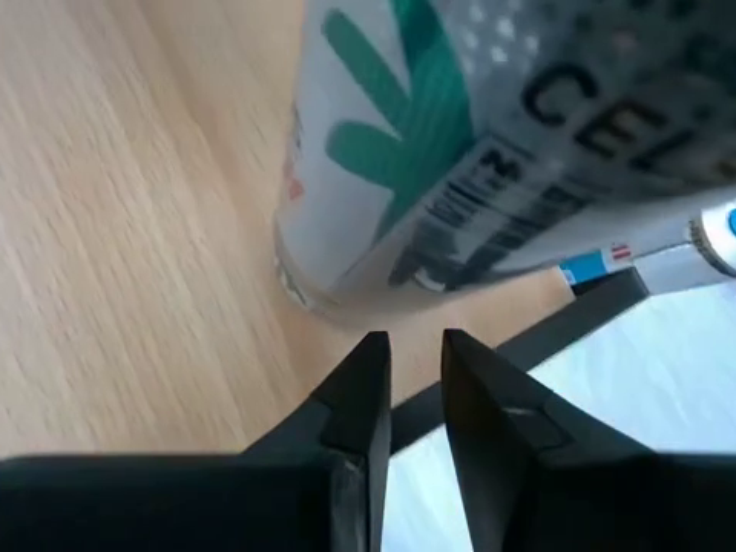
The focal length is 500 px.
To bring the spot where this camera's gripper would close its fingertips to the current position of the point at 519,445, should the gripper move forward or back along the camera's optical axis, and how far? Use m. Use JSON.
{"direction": "back", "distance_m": 0.041}

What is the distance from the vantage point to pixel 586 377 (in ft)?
1.169

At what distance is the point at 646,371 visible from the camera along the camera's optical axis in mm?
369

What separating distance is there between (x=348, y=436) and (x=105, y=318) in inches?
4.96

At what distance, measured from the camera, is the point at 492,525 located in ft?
0.261

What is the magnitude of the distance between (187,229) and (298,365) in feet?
0.196

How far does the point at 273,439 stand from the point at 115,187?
0.135 m

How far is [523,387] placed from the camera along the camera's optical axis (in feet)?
0.254

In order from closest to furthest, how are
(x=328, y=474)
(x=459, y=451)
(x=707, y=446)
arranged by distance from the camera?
(x=328, y=474), (x=459, y=451), (x=707, y=446)

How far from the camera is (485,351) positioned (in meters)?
0.094

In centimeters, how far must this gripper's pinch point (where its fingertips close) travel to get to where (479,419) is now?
2.7

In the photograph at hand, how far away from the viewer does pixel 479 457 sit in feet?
0.278

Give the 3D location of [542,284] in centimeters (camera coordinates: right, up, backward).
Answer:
(6.9, -0.3, -19.8)

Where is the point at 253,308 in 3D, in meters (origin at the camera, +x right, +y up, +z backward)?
(-0.039, -0.011, -0.169)

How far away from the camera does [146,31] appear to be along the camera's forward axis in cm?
17.6

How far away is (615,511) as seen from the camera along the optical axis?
0.157 feet

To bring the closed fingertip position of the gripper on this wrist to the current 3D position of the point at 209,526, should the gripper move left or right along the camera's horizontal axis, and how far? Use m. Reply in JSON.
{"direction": "left", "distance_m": 0.022}

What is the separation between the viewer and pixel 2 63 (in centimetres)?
16.2

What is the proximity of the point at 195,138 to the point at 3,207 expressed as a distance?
0.064 m

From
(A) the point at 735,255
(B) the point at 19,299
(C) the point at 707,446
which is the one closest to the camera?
(B) the point at 19,299

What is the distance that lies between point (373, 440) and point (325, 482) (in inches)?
1.16

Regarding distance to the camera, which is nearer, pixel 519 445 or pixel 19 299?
pixel 519 445

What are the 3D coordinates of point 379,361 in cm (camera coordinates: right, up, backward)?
(0.2, -1.5, -8.8)

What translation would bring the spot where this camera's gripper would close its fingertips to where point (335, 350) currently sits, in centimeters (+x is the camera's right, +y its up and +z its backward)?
(-2.2, -0.7, -6.5)

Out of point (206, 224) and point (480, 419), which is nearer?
point (480, 419)

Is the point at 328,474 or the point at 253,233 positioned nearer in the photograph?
the point at 328,474

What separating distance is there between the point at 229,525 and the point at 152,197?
5.99 inches
